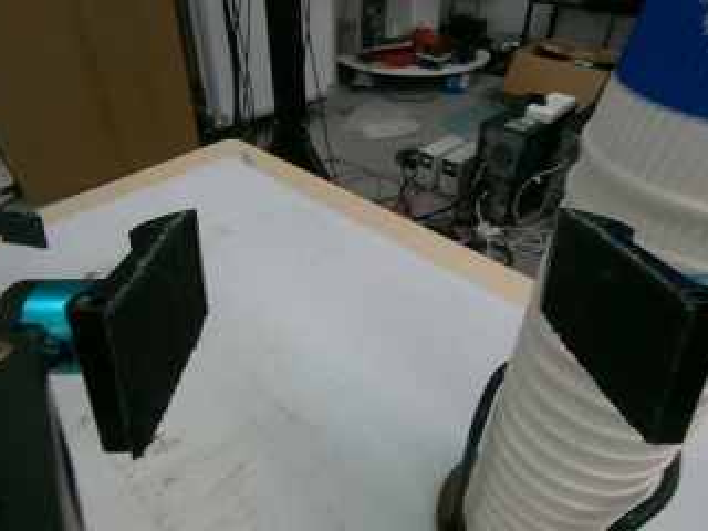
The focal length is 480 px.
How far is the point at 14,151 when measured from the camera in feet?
5.510

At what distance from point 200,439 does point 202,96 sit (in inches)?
78.79

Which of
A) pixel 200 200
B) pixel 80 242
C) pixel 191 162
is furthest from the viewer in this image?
pixel 191 162

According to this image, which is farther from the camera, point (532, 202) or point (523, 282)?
point (532, 202)

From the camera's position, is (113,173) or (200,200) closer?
(200,200)

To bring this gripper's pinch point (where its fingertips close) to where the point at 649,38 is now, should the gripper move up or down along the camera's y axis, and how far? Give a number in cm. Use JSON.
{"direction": "up", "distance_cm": 6.7}

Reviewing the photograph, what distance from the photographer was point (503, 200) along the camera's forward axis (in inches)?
67.27

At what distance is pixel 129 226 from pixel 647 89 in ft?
1.938

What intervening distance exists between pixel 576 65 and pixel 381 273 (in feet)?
7.861

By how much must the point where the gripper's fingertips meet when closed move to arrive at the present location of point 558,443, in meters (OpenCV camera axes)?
(0.082, 0.070, 0.095)

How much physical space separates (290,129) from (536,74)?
1584mm

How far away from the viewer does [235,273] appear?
528mm

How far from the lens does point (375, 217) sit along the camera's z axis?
2.083 ft

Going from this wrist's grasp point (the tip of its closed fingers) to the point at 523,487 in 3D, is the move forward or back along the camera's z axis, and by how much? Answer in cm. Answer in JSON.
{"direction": "forward", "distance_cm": 12.4}

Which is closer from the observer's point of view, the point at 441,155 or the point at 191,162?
the point at 191,162

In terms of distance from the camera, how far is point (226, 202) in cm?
64.6

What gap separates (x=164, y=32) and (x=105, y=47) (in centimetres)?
23.5

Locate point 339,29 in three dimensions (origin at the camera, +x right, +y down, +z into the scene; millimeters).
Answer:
(-89, -1420, 2884)

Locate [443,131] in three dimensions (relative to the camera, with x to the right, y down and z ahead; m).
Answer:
(0.453, -0.681, 2.460)

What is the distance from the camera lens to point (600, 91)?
2.314 m

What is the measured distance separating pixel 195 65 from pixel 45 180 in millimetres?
761

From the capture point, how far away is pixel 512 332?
46.5cm

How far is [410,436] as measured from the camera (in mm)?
376

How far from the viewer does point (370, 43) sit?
9.874 ft

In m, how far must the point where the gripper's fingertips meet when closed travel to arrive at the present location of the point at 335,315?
0.370

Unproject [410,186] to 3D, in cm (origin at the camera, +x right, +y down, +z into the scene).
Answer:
(23.3, -32.7, 201.5)

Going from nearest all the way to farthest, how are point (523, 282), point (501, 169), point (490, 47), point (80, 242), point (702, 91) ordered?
1. point (702, 91)
2. point (523, 282)
3. point (80, 242)
4. point (501, 169)
5. point (490, 47)
